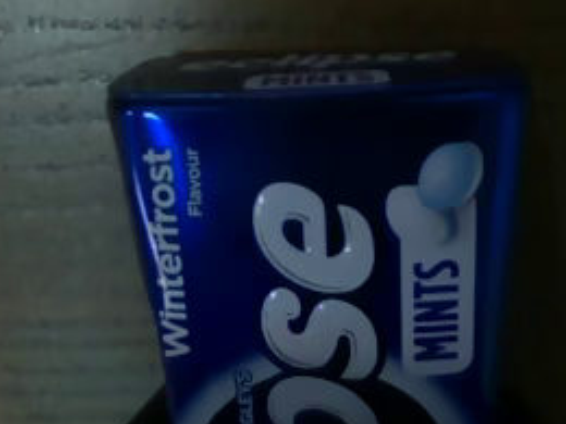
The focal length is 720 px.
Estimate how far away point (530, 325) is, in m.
0.093
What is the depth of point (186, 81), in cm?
6.7
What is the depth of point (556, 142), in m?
0.086
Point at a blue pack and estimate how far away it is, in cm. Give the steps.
Location: (321, 164)
Opposite edges: (153, 303), (501, 303)
Size in pixels = 501 - 153 = 348 px
Real size ≈ 3.2 cm
Distance = focal length · real size / size in pixels = 720 · 3.2 / 348 = 6.6 cm
